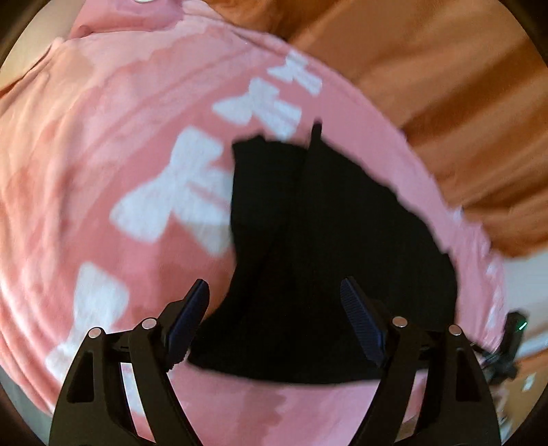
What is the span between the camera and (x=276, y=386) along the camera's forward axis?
5.57 inches

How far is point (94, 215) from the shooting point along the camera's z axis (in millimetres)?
108

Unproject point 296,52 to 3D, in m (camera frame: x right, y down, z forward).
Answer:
(0.040, -0.327, 0.291)

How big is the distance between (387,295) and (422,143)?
16.35 inches

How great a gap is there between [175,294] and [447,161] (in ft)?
1.989

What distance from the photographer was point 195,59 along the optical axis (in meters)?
0.205

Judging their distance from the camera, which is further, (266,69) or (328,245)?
(266,69)

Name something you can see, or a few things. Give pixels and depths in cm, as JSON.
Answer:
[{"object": "small black garment", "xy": [329, 247], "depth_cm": 19.8}]

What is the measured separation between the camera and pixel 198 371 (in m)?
0.118

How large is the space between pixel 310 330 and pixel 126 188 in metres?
0.184

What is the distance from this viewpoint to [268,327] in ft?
0.484

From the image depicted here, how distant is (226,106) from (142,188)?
13.5cm

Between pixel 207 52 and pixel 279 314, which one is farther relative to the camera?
pixel 207 52

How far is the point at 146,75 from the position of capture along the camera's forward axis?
0.528 ft

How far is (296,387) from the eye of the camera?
14.9 centimetres

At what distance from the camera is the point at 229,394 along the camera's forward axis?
121 mm

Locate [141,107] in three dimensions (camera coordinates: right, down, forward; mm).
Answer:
(-130, -116, 149)
